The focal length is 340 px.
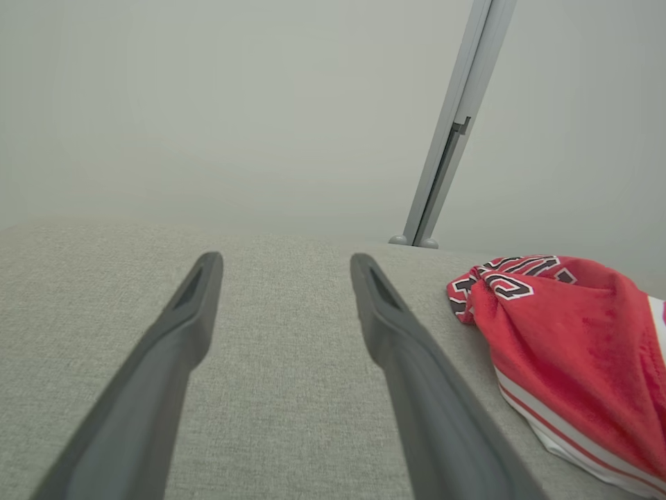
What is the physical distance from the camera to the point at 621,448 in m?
0.201

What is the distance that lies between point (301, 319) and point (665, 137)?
2.766 feet

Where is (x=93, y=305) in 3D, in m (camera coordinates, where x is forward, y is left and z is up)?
(0.262, 0.198, -0.047)

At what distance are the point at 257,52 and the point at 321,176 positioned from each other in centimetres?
25.8

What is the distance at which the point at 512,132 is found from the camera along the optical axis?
0.677 metres

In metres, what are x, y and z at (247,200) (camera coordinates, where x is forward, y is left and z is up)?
(0.717, 0.184, 0.109)

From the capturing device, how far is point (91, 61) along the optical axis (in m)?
0.564

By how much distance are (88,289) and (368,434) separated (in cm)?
25.8

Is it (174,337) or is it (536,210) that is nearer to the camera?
(174,337)

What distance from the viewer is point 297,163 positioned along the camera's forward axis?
0.683 metres

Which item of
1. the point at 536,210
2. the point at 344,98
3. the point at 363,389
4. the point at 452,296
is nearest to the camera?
the point at 363,389

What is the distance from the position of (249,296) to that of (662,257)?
3.286 ft

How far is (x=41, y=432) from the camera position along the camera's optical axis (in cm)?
17.3

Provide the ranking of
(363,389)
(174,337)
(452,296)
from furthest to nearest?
(452,296) → (363,389) → (174,337)

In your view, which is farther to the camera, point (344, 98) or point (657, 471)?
point (344, 98)

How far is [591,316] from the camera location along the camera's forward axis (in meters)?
0.236

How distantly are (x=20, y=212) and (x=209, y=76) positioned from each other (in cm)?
56.4

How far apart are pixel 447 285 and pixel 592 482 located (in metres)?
0.182

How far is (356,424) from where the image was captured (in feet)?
0.708

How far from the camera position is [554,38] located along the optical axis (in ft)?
1.964

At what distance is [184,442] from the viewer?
7.25 inches

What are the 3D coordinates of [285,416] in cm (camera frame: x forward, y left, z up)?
(21.0, 2.9, -10.2)

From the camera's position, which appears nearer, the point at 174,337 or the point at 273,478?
the point at 174,337
